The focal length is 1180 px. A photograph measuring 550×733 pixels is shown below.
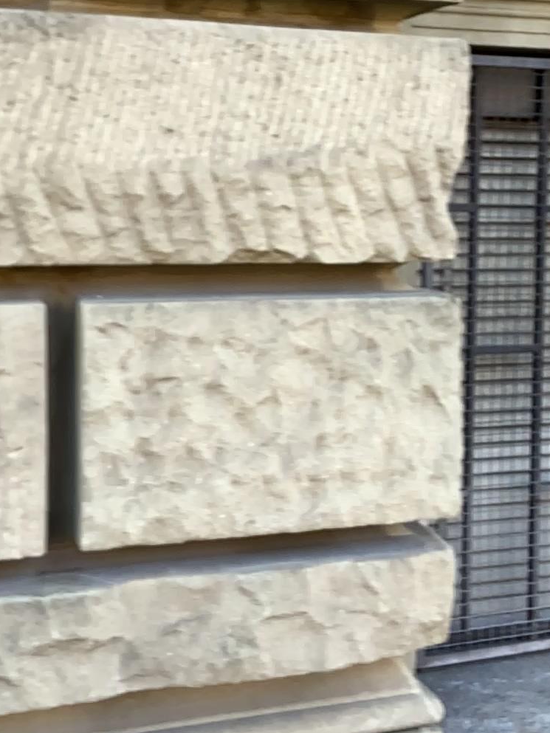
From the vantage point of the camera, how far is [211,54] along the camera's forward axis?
82.2 inches

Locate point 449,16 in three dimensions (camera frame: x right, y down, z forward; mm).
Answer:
(370, -740, 2442)

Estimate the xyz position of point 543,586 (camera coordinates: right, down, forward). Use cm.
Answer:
(72, 59, 325)

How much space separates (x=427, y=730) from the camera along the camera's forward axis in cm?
252

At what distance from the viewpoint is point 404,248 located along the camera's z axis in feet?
7.41

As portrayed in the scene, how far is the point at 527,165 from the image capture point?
120 inches

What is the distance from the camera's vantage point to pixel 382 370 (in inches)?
89.2

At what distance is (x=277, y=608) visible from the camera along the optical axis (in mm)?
2265

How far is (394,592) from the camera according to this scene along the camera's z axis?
92.6 inches

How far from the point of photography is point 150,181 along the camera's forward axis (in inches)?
82.1

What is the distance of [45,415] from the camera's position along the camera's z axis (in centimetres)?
211

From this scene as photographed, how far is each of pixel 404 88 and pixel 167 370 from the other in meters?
0.70

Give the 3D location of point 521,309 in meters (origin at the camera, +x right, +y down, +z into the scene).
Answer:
(0.65, -0.15, 3.12)

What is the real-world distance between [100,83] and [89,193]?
0.64 feet
